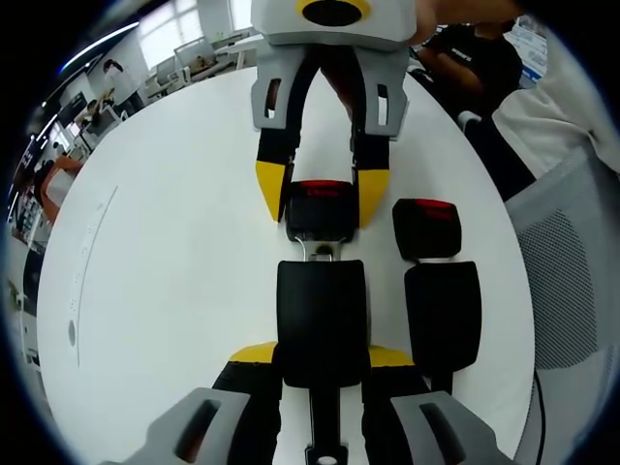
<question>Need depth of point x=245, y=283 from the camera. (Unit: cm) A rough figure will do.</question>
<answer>14 centimetres.</answer>
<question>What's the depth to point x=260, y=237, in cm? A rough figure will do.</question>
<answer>16 centimetres.</answer>
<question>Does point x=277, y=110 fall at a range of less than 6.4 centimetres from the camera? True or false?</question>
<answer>False.</answer>
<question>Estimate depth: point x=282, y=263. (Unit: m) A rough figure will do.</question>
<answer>0.12 metres.</answer>
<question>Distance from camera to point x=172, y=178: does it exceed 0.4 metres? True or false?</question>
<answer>False.</answer>
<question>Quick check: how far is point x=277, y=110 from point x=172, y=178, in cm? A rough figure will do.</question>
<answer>17 centimetres.</answer>
